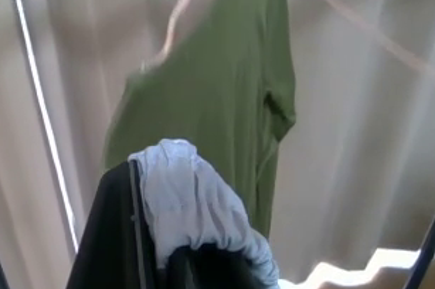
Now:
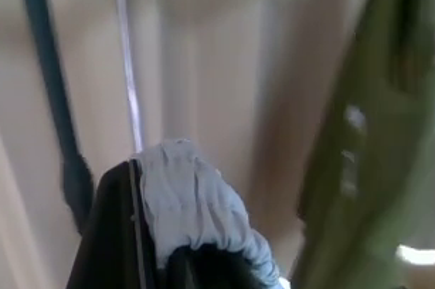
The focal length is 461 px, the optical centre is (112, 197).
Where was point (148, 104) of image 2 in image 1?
[58, 127]
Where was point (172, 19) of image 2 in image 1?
[70, 54]
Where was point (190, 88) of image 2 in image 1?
[95, 114]
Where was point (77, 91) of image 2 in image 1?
out of view
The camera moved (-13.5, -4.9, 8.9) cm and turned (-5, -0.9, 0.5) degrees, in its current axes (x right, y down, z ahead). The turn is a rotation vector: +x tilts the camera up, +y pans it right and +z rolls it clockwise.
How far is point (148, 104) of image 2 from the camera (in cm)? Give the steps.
Same point in image 1: (58, 127)
Lens distortion: small
Corrected for the turn = (58, 127) rotated by (5, 0.9, -0.5) degrees = (64, 86)
Parallax in x = 64 − 148 = -84 px
Pixels from centre = 64 − 112 = -48 px
Depth = (focal length × move right − pixels from centre × move ahead) / parallax = (461 × (-13.5) − (-48) × 8.9) / (-84) = (-6223.5 − (-427.2)) / (-84) = -5796.3 / (-84) = 69.0 cm
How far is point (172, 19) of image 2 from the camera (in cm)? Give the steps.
Same point in image 1: (70, 54)
Lens distortion: small
Corrected for the turn = (70, 54) rotated by (5, 0.9, -0.5) degrees = (75, 9)
Parallax in x = 75 − 172 = -97 px
Pixels from centre = 75 − 112 = -37 px
Depth = (focal length × move right − pixels from centre × move ahead) / parallax = (461 × (-13.5) − (-37) × 8.9) / (-97) = (-6223.5 − (-329.3)) / (-97) = -5894.2 / (-97) = 60.8 cm
